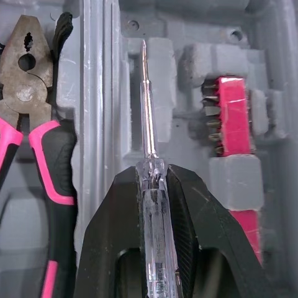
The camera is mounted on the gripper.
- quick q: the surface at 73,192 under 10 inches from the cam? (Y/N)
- Y.
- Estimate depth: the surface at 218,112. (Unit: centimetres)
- Roughly 14 centimetres.
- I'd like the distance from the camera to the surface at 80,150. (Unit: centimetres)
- Roughly 12 centimetres.
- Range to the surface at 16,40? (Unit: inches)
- Roughly 5 inches.
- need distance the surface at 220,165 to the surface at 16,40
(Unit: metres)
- Roughly 0.13 metres.
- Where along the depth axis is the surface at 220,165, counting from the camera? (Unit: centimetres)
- Roughly 14 centimetres.
